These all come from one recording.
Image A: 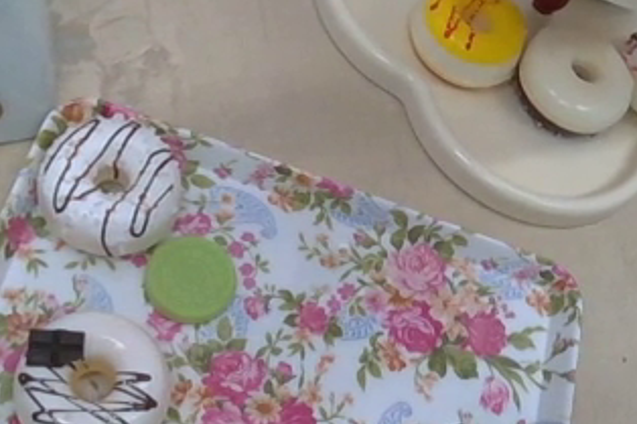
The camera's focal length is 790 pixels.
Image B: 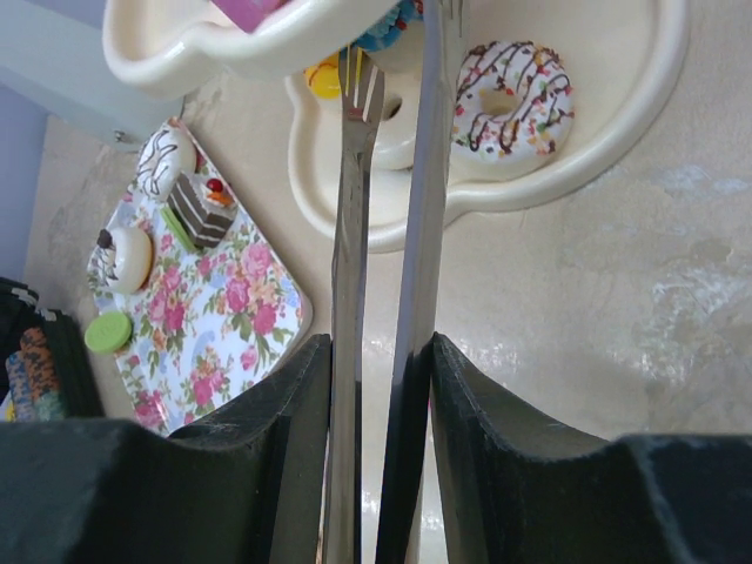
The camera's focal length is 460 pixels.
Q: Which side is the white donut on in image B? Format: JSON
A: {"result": "right"}
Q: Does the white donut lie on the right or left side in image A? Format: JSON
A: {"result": "left"}
